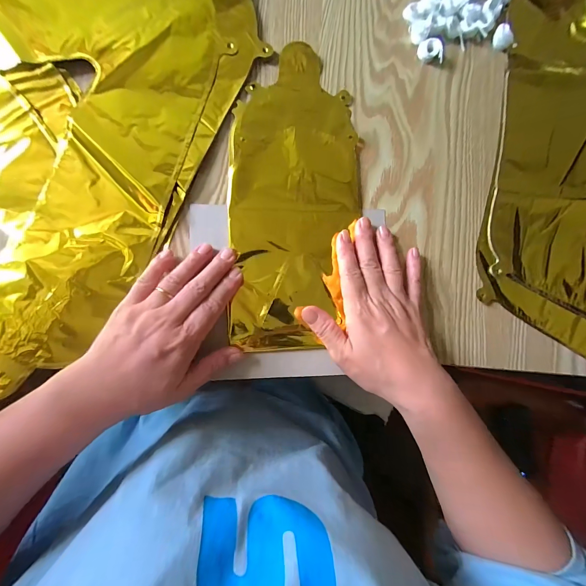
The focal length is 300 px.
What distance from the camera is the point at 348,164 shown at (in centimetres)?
30.0

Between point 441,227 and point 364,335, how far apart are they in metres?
0.156

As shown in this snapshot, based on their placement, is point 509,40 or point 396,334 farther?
point 509,40

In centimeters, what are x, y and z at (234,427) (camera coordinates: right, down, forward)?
(-5.6, 13.0, 28.5)

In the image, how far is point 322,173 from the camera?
0.971ft

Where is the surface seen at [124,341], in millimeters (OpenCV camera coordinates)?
(-128, 37, 225)

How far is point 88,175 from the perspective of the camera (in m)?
0.266

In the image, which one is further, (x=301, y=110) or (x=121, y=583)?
(x=301, y=110)

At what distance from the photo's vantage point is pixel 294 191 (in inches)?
11.46

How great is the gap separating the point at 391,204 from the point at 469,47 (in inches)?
8.15

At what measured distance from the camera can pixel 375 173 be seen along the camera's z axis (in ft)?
1.012

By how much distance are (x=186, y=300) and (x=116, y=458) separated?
0.221 meters

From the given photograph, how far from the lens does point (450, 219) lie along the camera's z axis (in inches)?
12.45

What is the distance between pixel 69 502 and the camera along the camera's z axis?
29.3 cm

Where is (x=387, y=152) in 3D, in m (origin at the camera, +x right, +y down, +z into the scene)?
(0.099, -0.148, 0.311)

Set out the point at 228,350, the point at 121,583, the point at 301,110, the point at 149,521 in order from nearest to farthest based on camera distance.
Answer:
1. the point at 121,583
2. the point at 149,521
3. the point at 228,350
4. the point at 301,110

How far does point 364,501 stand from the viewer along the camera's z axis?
12.56 inches

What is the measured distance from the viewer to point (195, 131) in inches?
11.10

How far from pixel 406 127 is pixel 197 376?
1.062ft

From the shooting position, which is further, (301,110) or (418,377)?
(301,110)

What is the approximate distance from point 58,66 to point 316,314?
32.5cm

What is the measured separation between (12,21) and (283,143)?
9.99 inches

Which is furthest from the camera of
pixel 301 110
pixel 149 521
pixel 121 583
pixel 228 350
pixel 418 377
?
pixel 301 110
